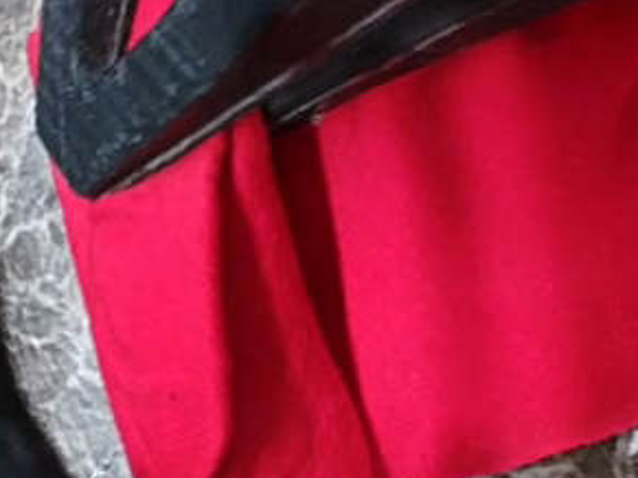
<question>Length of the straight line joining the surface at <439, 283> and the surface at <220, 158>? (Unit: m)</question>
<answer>0.036 metres</answer>
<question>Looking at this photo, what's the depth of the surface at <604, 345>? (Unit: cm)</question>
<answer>10.0 centimetres</answer>
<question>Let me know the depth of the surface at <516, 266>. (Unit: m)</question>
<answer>0.101 metres</answer>
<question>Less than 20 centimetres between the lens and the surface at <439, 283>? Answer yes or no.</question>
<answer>yes</answer>
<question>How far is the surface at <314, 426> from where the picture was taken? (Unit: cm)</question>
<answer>9.1 centimetres</answer>
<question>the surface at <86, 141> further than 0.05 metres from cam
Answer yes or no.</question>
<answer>yes</answer>
